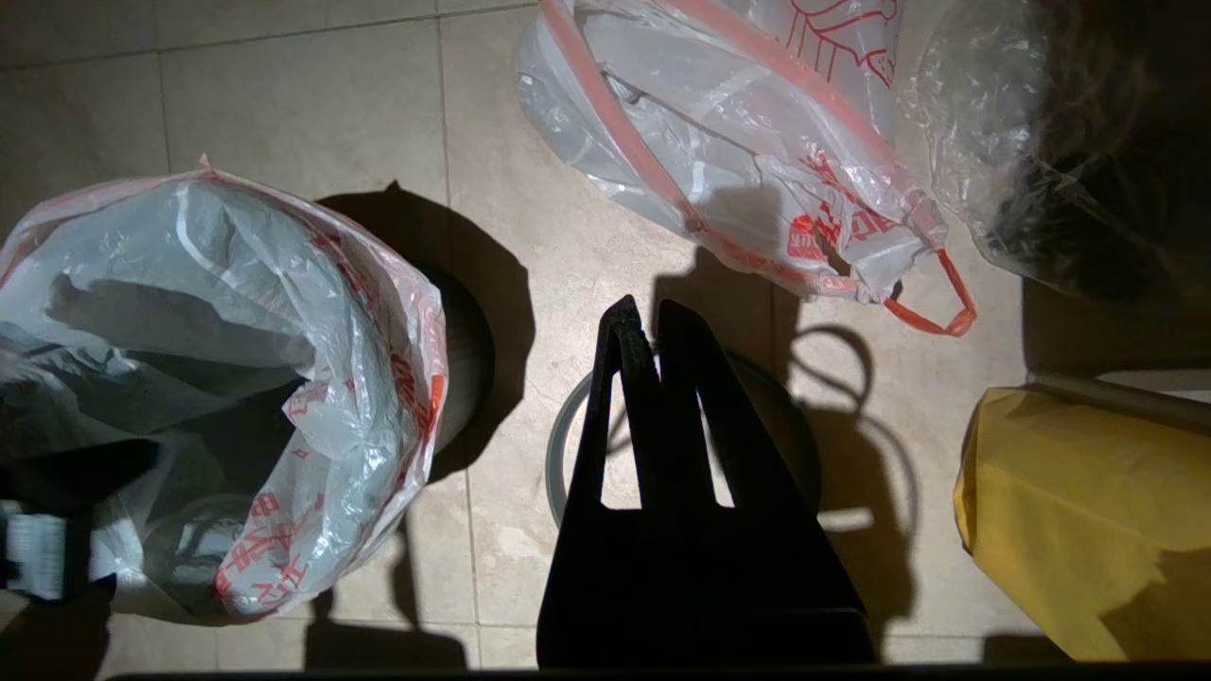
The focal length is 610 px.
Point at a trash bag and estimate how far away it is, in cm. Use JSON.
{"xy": [224, 327], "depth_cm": 40.6}
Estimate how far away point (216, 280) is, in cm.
37.6
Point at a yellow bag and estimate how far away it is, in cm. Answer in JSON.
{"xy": [1082, 493], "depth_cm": 39.2}
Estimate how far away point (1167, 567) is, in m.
0.338
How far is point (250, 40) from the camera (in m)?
0.599
